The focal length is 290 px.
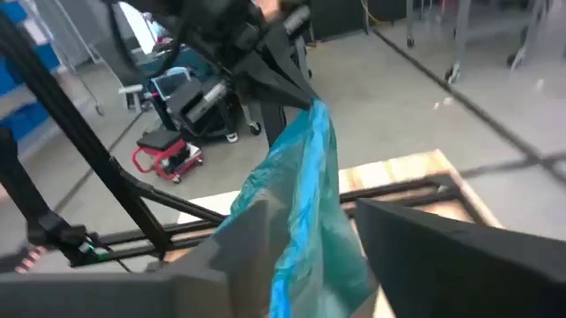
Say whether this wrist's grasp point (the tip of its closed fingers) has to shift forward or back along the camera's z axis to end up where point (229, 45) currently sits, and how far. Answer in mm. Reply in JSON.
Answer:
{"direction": "forward", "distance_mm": 147}

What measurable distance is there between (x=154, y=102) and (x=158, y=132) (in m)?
0.258

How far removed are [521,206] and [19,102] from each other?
5083mm

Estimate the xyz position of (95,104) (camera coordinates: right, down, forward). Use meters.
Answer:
(-2.863, -0.864, 4.295)

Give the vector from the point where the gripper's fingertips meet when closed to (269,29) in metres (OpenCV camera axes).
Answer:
(-0.024, -0.143, 0.158)

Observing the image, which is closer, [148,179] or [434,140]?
[434,140]

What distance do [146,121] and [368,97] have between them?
2616 mm

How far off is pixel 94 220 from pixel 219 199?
1.928m

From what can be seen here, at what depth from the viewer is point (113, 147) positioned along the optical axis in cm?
312.9

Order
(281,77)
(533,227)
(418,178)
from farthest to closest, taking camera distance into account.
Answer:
1. (533,227)
2. (418,178)
3. (281,77)

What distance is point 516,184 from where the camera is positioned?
162.2 cm

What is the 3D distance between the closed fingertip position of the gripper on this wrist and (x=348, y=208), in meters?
0.617

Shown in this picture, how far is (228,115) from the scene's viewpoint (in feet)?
8.733

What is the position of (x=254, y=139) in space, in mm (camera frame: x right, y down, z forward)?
(-275, -208, 2652)

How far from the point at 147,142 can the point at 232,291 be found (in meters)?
2.522

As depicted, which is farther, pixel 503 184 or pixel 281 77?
pixel 503 184

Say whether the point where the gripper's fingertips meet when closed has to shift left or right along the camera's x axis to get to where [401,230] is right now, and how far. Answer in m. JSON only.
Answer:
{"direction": "right", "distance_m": 0.021}

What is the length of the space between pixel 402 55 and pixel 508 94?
4.744 feet

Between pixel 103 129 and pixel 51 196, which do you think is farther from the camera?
pixel 103 129

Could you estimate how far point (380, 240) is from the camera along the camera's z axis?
83mm

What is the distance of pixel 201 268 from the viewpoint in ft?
0.200

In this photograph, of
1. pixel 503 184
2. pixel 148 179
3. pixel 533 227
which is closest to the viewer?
pixel 533 227

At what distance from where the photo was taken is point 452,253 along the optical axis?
0.061 meters

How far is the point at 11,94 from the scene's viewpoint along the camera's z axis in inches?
126.03

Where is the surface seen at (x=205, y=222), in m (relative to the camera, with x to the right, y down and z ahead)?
(-0.214, 0.165, 0.780)

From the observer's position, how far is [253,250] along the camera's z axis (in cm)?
8.3

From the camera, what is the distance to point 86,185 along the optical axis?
2696mm
